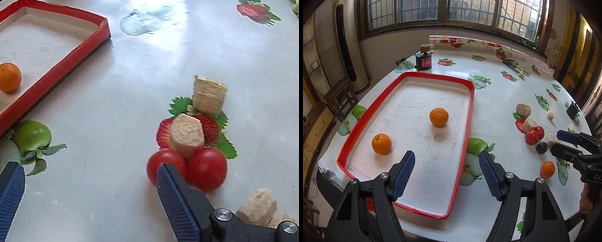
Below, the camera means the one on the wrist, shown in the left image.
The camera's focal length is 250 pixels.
1. How much distance separates the camera from the point at x=113, y=23? Use a full sentence.
By my estimate, the point at x=113, y=23 is 33.6 cm from the camera.
2. How much is the distance from the fruit-print table seen at x=164, y=50 to the point at x=113, y=23? Use a full sentence.
The vector from the fruit-print table seen at x=164, y=50 to the point at x=113, y=23 has a length of 9.7 cm.
3. does the point at x=80, y=19 exceed 50 cm in distance from the camera
(yes/no)
No.
